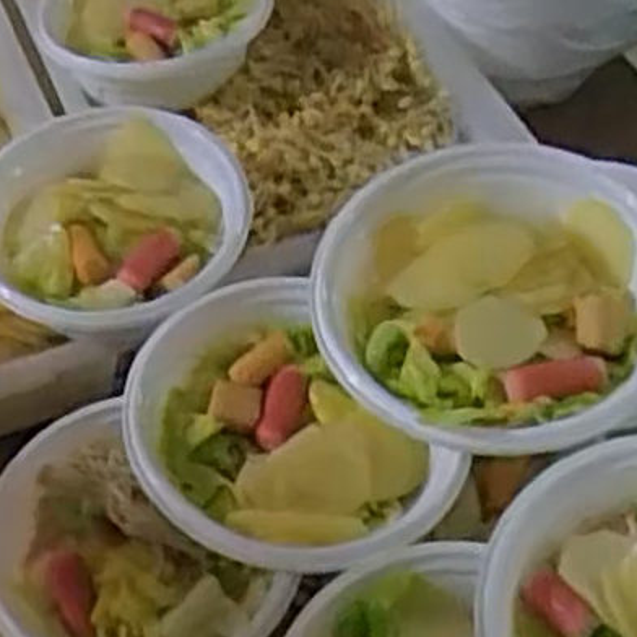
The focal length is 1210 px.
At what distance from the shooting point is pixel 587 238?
2.090 feet

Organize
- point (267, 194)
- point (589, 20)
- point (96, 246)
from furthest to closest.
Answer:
point (589, 20) → point (267, 194) → point (96, 246)

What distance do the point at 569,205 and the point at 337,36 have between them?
1.741 ft

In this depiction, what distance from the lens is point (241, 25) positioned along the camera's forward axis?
0.99m

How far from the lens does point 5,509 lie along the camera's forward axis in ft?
2.22

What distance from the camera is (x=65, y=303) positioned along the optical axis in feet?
2.34

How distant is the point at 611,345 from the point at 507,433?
0.09 metres

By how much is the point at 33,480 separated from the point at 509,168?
12.30 inches

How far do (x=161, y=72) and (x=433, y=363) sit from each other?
442 mm

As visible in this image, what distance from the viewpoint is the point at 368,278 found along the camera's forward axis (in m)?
0.66

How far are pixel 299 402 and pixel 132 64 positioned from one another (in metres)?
0.39

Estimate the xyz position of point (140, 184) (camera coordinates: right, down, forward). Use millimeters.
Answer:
(-120, -90, 815)

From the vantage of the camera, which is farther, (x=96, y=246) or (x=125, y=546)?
(x=96, y=246)

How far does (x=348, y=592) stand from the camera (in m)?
0.55

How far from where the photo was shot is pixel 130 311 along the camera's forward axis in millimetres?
714

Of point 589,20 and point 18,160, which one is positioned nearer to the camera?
point 18,160

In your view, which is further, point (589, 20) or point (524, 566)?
point (589, 20)

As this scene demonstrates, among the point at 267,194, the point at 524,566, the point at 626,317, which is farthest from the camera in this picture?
the point at 267,194

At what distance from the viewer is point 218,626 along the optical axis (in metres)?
0.63

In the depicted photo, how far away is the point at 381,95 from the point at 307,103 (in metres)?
0.07

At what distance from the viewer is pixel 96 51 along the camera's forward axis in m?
0.98

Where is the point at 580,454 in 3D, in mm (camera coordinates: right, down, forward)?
(112, 59, 530)

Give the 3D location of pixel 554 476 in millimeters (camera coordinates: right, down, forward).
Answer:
(100, 68, 525)
